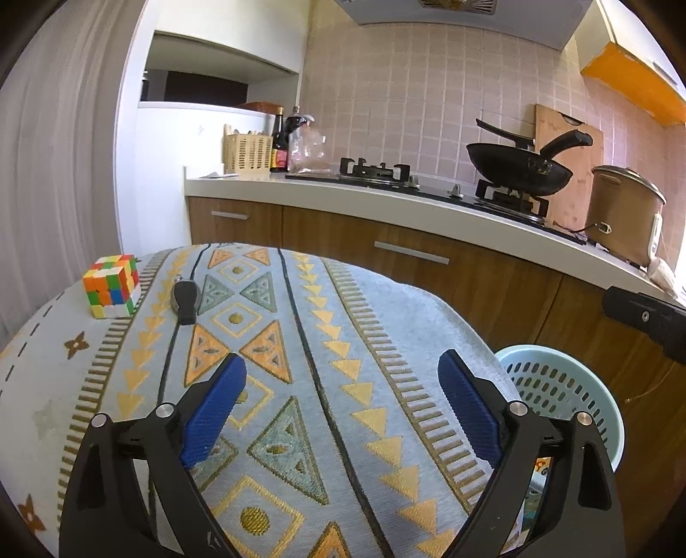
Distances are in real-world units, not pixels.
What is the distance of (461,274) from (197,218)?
73.8 cm

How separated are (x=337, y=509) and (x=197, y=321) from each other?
221mm

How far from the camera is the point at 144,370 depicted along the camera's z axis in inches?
6.74

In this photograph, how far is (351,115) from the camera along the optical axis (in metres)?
0.94

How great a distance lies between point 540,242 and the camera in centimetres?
34.7

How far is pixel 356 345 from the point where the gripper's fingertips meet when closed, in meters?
0.12

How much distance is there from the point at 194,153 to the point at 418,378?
85.1 centimetres

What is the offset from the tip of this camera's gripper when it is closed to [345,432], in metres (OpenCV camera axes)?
(0.002, 0.067, 0.031)

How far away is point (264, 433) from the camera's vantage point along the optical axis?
0.15 meters

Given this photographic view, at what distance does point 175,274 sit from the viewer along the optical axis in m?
0.31

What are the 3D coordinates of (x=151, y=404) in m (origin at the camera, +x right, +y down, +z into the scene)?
(-0.147, 0.092, 0.146)

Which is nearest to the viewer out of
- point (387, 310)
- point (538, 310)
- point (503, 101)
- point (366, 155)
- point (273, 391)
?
point (273, 391)

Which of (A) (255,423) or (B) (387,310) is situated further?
(B) (387,310)

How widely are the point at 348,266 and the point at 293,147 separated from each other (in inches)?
30.07

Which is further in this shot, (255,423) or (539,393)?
(539,393)

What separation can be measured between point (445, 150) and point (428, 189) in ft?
1.43

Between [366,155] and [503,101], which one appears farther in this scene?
[366,155]

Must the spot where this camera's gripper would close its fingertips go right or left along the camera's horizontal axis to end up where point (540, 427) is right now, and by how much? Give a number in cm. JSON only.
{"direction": "right", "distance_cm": 5.9}

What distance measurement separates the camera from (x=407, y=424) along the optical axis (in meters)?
0.17

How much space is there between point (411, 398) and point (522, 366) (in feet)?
0.95

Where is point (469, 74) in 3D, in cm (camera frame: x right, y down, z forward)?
(47.5, -79.0, 67.6)

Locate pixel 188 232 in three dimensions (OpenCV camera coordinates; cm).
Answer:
(-50.6, -16.5, 73.9)

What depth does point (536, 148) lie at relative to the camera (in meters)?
0.66

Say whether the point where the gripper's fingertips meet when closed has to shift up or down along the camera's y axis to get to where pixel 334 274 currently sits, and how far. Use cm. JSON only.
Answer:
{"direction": "up", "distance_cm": 4.8}

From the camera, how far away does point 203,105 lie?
0.61 m

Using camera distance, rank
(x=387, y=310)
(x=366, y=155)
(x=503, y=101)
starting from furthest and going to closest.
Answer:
(x=366, y=155) > (x=503, y=101) > (x=387, y=310)

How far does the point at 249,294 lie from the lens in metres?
0.30
